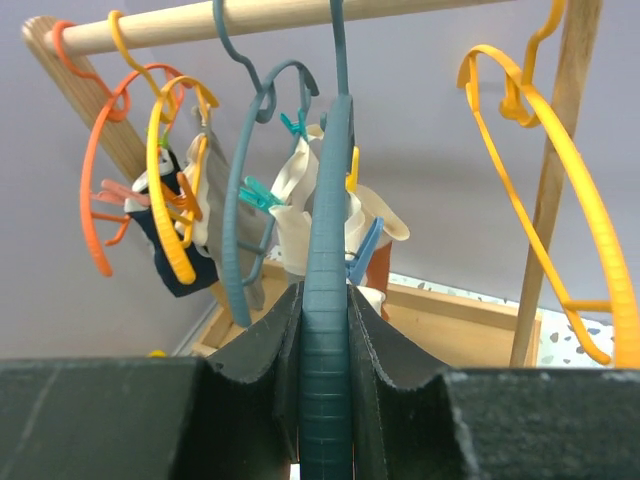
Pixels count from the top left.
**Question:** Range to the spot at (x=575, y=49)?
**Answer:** 8.9 in

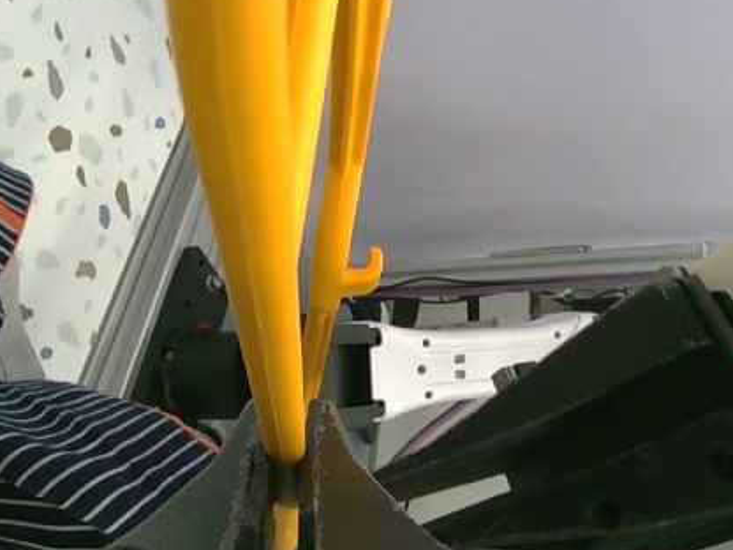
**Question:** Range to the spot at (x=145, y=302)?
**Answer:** 18.8 in

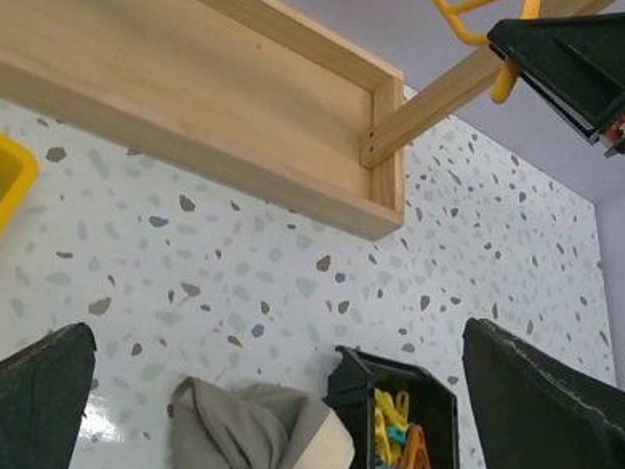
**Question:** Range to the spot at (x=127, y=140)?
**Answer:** 23.6 in

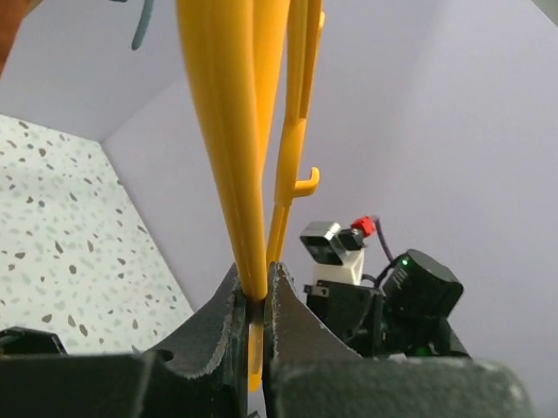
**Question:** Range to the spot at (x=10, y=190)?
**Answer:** 27.2 in

